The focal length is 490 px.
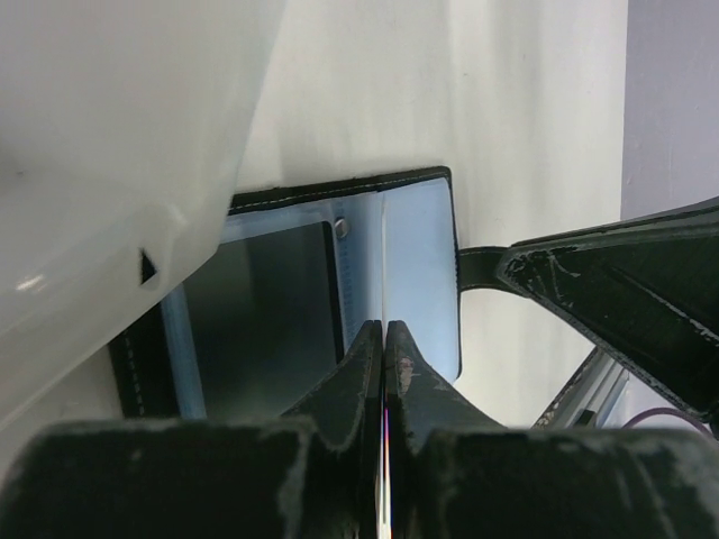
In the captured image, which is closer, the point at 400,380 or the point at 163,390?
the point at 400,380

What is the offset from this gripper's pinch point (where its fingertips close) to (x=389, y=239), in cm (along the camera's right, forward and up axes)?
(0.3, 3.0, 3.0)

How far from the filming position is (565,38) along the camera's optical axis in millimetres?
332

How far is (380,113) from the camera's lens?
18.2 centimetres

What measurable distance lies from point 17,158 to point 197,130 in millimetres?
39

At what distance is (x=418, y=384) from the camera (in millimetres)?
92

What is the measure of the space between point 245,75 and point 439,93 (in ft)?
0.342

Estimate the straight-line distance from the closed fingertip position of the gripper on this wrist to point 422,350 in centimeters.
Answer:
5.6

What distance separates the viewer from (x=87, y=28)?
105 millimetres

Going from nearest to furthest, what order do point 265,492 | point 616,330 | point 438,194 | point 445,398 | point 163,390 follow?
1. point 265,492
2. point 445,398
3. point 163,390
4. point 616,330
5. point 438,194

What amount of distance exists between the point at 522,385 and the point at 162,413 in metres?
0.263

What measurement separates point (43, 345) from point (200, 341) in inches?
1.26

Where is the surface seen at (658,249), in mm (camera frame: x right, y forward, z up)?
(93, 144, 6)

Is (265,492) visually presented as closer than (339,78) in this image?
Yes

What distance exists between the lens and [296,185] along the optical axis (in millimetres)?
153

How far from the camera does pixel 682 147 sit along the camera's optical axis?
515 mm

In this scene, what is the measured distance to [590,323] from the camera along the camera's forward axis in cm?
15.9

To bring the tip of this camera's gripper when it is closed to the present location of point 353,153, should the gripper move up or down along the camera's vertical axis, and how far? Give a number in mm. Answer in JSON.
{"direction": "up", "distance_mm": 60}

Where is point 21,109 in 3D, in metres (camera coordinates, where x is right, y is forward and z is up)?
(-0.065, 0.098, 0.031)

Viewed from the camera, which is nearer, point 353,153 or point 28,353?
point 28,353

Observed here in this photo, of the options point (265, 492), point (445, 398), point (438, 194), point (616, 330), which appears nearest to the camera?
point (265, 492)

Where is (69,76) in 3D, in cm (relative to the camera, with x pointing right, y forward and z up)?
(-6.0, 10.3, 4.0)

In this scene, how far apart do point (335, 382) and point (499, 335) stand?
208 millimetres

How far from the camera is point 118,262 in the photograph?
0.106 meters

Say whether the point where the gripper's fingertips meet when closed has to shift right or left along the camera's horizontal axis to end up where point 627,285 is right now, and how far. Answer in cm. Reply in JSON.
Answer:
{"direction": "right", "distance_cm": 7.8}

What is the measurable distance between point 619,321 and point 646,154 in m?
0.482

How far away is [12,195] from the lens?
0.317 feet
